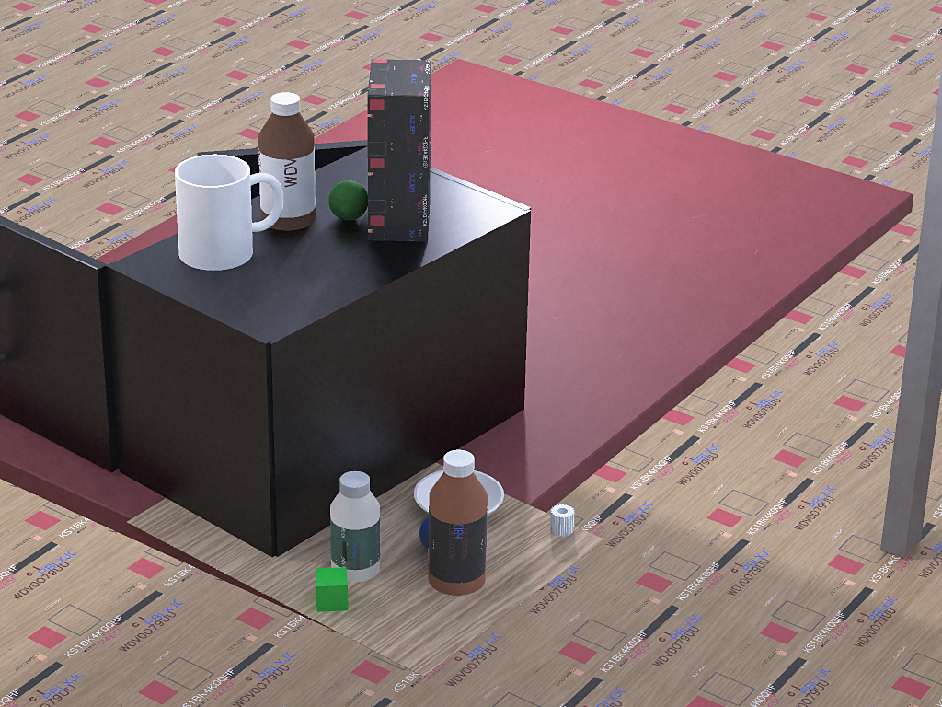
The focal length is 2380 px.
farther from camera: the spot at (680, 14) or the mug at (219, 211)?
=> The spot at (680, 14)
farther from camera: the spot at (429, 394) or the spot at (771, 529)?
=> The spot at (771, 529)
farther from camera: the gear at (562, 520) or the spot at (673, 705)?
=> The spot at (673, 705)
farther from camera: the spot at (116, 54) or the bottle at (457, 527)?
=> The spot at (116, 54)
